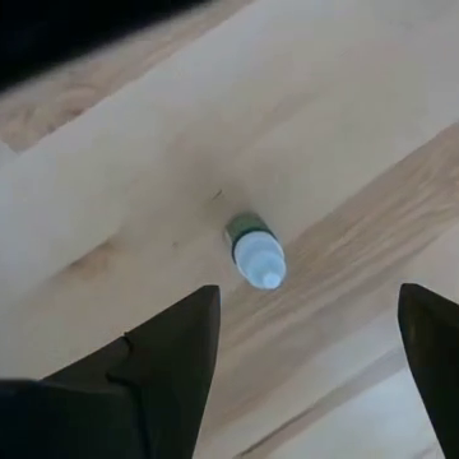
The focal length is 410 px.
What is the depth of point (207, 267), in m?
0.185
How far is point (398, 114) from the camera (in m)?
0.183
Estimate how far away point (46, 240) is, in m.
0.164
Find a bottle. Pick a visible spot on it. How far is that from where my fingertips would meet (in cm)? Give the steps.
Where the fingertips would meet: pixel (314, 305), depth ≈ 11.0 cm
Bottle: pixel (256, 250), depth ≈ 14.8 cm
Forward = object depth − fingertip depth = 14.8 − 11.0 = 3.8 cm
Right of the fingertips ≈ -1.7 cm
Down from the fingertips ≈ -1.3 cm
Distance = √(forward² + right² + down²) = √(3.8² + (-1.7)² + (-1.3)²) = 4.4 cm
